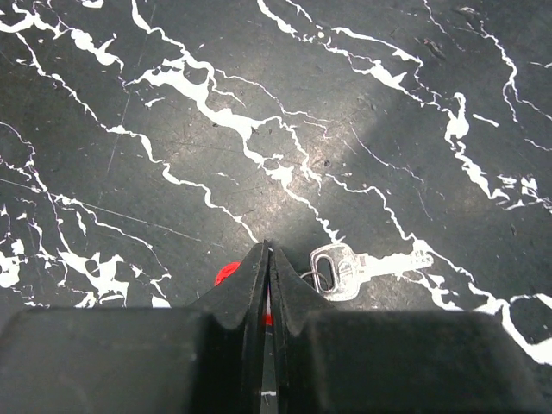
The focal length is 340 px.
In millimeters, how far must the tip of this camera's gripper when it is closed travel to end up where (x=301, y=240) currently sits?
18

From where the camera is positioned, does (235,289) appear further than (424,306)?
No

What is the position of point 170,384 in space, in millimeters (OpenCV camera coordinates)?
(-9, 16, 31)

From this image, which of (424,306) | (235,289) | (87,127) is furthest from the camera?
(87,127)

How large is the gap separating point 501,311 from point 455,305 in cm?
1.9

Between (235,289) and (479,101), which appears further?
(479,101)

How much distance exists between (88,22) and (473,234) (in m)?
0.212

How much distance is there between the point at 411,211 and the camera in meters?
0.150

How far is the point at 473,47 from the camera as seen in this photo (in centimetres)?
15.1

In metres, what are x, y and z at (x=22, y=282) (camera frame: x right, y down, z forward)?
(-0.123, 0.036, 0.166)

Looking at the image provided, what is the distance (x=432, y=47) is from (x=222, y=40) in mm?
98

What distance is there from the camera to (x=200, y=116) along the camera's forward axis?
0.162m

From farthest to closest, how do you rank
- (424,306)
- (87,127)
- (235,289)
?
(87,127) > (424,306) > (235,289)

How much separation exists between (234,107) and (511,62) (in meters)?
0.127

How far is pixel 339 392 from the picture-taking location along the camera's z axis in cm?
2.9

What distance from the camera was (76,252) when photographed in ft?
0.540

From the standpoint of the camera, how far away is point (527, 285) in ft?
0.469

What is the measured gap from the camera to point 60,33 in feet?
0.566

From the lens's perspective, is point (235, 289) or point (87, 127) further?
point (87, 127)

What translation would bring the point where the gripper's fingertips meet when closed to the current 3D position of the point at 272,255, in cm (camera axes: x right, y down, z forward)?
(0.3, 0.2, 0.2)

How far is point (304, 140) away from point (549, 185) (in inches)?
4.26

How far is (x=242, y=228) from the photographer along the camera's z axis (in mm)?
157

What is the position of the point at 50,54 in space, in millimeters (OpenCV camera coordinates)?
(-113, -80, 172)

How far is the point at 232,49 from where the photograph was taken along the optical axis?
0.533 feet

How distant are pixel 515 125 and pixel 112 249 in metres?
0.193

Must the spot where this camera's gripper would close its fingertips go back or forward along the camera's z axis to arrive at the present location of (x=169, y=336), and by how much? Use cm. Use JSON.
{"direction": "back", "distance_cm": 11.7}

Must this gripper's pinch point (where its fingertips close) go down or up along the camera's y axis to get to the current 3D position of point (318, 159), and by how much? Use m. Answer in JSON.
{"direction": "up", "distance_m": 0.042}
